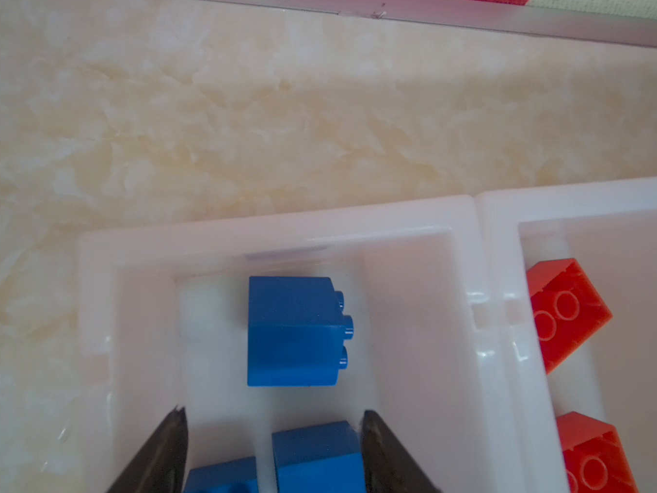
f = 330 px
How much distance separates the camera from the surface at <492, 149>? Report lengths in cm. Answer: Roughly 20.7 cm.
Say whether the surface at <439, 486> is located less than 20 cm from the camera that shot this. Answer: Yes
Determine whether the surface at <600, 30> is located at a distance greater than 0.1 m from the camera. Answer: Yes
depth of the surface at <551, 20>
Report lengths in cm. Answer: Approximately 24.9 cm.
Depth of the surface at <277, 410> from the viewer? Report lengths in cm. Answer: The depth is 15.8 cm.
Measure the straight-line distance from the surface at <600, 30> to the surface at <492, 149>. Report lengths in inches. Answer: I'd say 5.3 in.
